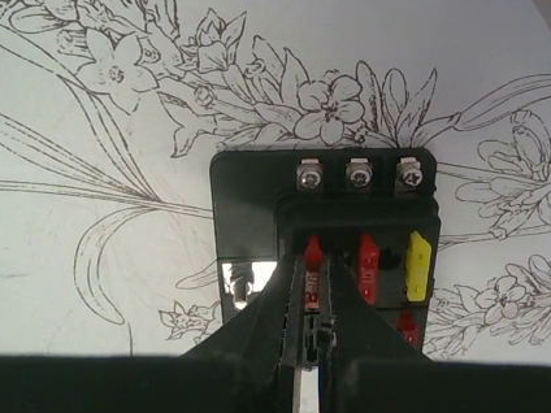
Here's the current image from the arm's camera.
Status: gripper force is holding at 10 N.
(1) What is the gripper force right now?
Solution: 10 N
(2) camera to point 361,81 distance pls
Give it in inches.
Solution: approx. 5.9 in
(3) Can you tell how far point 521,305 is from the camera, in inches?
Solution: approx. 7.5 in
(4) I want to know how far the fuse box located at 242,185 is from the camera. Give it in inches.
Solution: approx. 6.3 in
(5) Please determine how far apart point 89,282 and the fuse box located at 242,185 are. Give it in inches.
Solution: approx. 2.5 in
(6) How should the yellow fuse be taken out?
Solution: Grip its sides and pull straight out.
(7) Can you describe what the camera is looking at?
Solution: A black fuse box with red and yellow fuses and a row of metal screws sits on a white surface printed with line-drawn flowers. Dark gripper fingers reach in from the bottom of the view, over one of the red fuses.
